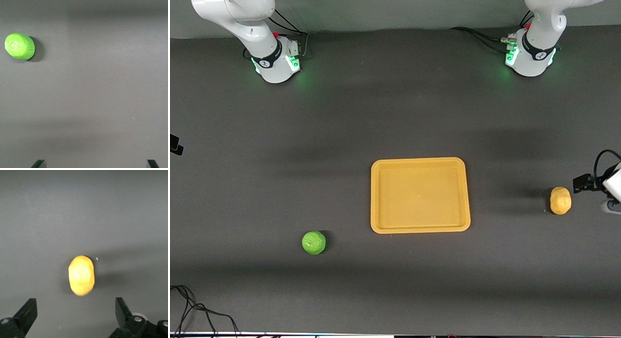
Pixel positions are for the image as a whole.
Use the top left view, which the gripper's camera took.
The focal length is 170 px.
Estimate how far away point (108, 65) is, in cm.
53.4
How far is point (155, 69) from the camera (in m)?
0.54
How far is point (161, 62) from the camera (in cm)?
53.0
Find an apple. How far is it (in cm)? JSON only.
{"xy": [20, 46], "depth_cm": 47.3}
